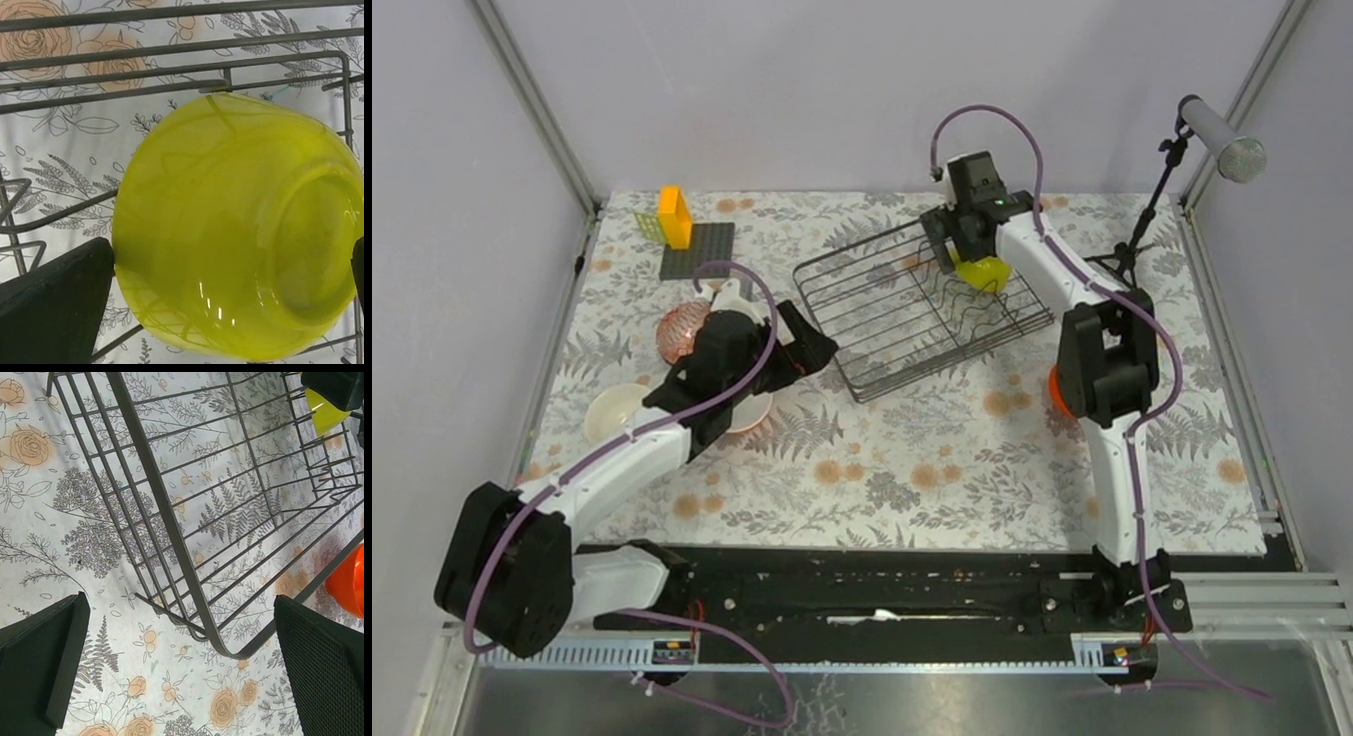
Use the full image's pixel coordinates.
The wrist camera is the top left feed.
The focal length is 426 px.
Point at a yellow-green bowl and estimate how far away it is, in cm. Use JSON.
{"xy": [240, 224], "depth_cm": 13.5}
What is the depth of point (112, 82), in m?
0.212
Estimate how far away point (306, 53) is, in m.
0.213
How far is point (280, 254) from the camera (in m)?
0.139
